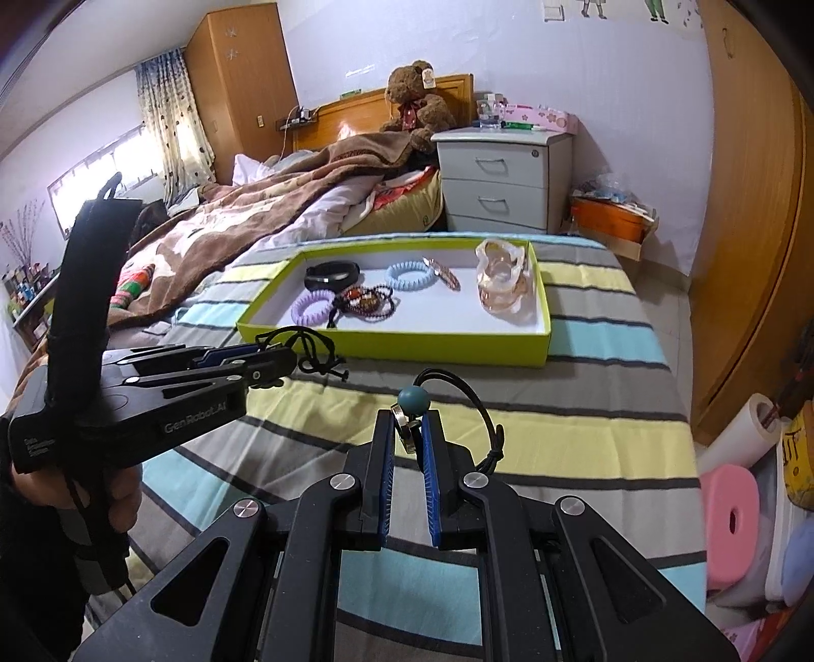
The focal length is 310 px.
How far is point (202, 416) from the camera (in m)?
0.11
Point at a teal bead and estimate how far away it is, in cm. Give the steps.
Location: (413, 401)
Edges: (401, 409), (427, 392)
Size in the image = √((427 − 401)² + (409 − 392)²) = 31 px
True size ≈ 1.2 cm
Depth = focal length × true size / size in the image = 310 × 1.2 / 31 = 12.0 cm
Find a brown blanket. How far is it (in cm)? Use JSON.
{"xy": [202, 240], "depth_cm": 77.4}
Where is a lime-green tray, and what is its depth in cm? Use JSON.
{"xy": [482, 348], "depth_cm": 22.0}
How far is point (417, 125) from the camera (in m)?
1.02
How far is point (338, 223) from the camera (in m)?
0.82
